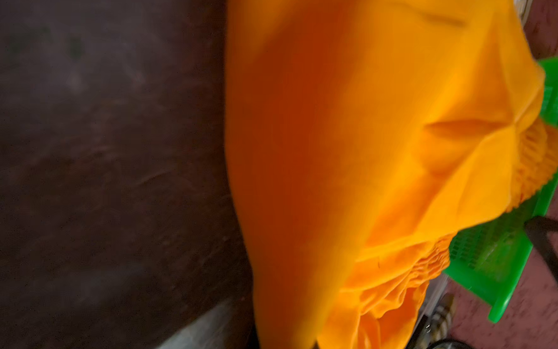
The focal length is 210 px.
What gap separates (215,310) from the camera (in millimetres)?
91

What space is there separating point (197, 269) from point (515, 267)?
37.7 cm

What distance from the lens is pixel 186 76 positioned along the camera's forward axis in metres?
0.061

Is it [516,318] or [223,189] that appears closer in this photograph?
[223,189]

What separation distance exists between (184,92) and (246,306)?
0.091 metres

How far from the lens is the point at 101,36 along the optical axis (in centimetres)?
4.8

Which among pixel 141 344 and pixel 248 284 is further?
pixel 248 284

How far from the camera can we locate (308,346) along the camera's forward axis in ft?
0.202

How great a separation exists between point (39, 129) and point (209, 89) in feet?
0.128

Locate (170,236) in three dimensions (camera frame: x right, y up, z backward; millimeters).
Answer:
(-36, -19, -71)

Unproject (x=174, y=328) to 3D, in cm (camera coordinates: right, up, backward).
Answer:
(-3.9, -5.3, -8.0)

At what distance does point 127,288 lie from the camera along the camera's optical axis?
0.066 m

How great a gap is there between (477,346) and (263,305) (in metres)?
0.930

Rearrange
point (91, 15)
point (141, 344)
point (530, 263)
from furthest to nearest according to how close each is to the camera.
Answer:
point (530, 263), point (141, 344), point (91, 15)

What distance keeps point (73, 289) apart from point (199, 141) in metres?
0.049

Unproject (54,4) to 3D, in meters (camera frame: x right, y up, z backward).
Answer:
(-0.045, 0.032, -0.043)

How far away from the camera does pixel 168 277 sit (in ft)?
0.241

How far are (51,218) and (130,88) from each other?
34 mm

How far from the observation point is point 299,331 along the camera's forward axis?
66 millimetres

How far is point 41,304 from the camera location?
0.054 meters

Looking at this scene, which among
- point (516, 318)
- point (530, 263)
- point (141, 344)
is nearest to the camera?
point (141, 344)

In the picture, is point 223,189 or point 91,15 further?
point 223,189

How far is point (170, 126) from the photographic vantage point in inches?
2.44
